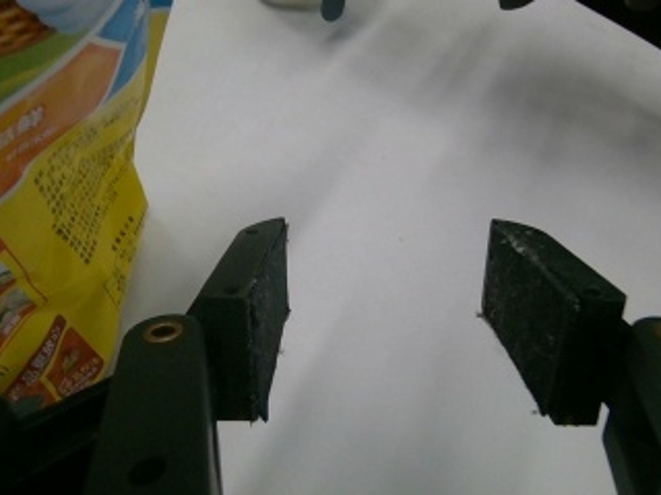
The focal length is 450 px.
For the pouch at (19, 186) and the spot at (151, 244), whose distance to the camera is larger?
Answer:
That would be the spot at (151, 244).
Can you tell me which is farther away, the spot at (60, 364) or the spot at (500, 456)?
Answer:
My answer is the spot at (500, 456).
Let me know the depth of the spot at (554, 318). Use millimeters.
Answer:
Somewhere near 77 millimeters.
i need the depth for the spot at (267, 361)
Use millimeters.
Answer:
It's roughly 86 millimeters from the lens.
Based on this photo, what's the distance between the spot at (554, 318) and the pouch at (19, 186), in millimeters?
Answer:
Straight line: 112 millimeters.
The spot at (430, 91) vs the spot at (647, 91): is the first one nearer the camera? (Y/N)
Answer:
Y
